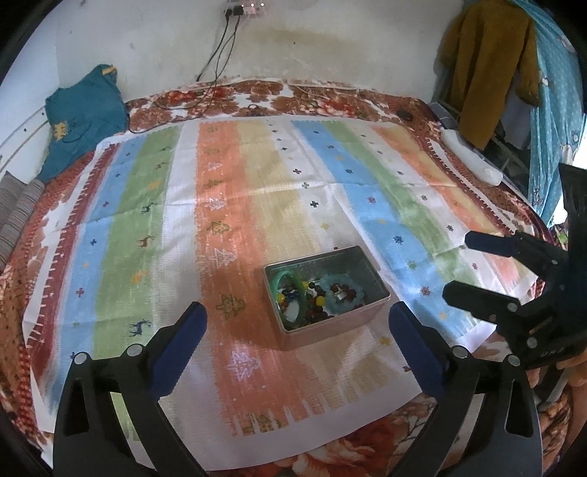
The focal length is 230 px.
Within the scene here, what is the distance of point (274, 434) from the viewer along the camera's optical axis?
0.177 meters

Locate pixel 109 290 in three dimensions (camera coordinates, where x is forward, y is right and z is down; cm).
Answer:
(25.6, -29.5, 7.6)

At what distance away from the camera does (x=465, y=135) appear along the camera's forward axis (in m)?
0.795

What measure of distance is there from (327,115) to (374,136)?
218 mm

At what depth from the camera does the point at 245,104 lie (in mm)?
747

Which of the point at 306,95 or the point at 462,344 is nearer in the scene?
the point at 462,344

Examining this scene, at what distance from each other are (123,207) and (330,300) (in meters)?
0.444

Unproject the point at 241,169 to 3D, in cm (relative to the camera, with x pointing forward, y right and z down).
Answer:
(49.1, -13.0, -16.8)

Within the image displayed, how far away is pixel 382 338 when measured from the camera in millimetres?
280

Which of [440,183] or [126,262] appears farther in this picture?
[440,183]

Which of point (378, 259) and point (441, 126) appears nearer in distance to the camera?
point (378, 259)

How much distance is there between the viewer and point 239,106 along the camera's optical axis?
28.83 inches

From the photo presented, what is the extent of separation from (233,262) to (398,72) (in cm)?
131.4

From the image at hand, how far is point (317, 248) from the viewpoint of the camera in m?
0.380

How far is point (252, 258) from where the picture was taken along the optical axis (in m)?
0.349

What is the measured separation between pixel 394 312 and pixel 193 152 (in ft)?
1.925

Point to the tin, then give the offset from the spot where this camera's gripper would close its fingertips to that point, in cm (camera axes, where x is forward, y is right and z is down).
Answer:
(361,266), offset (17.7, 9.0, 0.0)

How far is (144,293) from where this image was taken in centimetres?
26.8
